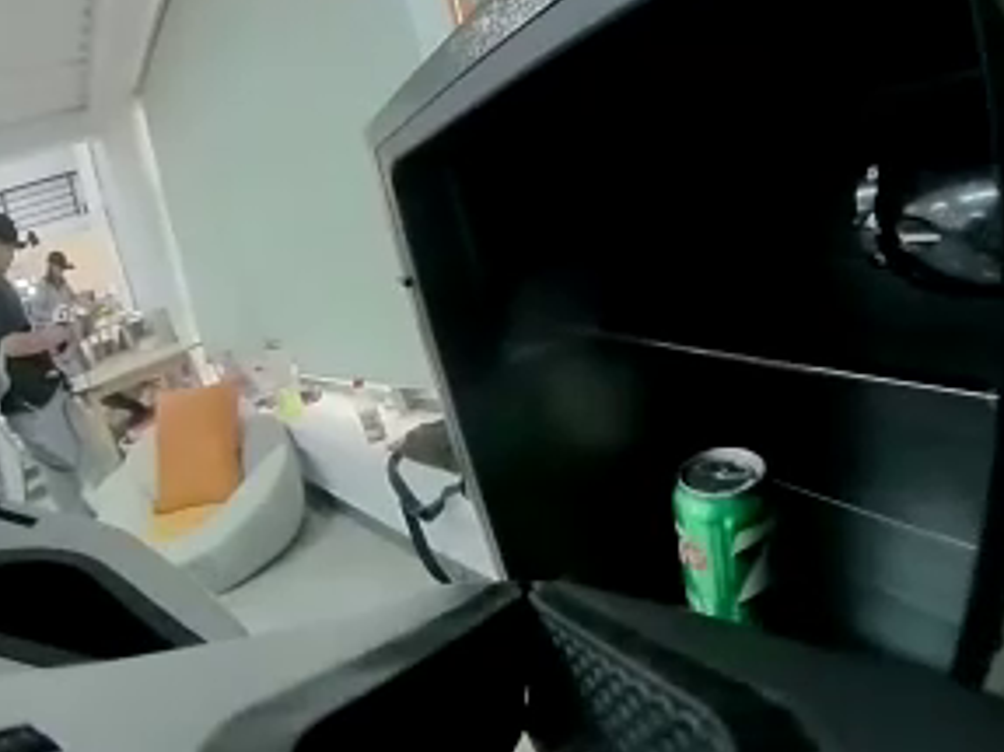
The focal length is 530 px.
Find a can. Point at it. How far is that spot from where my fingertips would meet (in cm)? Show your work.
Where the fingertips would meet: pixel (506, 580), depth ≈ 10.7 cm
Can: pixel (722, 526), depth ≈ 29.9 cm
Forward = object depth - fingertip depth = 29.9 - 10.7 = 19.2 cm
Right of the fingertips ≈ 11.8 cm
Down from the fingertips ≈ 6.4 cm
Straight-line distance = √(forward² + right² + down²) = √(19.2² + 11.8² + 6.4²) = 23.4 cm
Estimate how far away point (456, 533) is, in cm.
130.5
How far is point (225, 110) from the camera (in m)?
1.808
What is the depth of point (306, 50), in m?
1.282
